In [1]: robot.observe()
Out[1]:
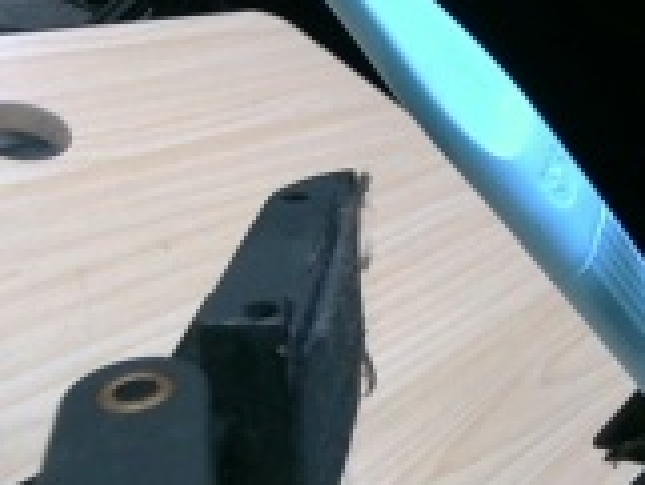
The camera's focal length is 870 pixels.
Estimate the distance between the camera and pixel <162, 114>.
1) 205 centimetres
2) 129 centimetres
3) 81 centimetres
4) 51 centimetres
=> 4
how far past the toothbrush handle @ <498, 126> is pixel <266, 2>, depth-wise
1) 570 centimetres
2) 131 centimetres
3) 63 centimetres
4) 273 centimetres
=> 2
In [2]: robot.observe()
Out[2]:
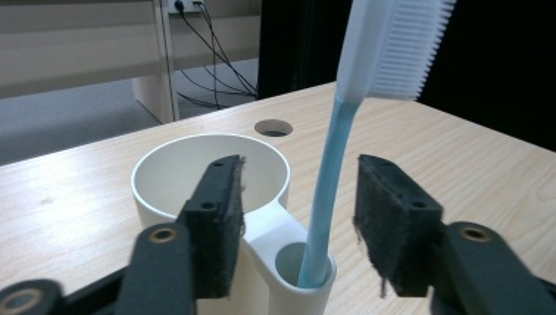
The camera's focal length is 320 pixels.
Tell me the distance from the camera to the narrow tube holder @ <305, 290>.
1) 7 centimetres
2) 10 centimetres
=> 2
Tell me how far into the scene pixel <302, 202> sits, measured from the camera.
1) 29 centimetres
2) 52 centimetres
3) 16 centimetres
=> 1
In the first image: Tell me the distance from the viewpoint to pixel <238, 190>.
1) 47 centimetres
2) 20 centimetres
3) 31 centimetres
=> 1
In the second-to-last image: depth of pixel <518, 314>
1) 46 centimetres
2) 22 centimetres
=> 1
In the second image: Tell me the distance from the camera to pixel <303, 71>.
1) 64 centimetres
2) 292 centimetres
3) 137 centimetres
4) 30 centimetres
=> 3
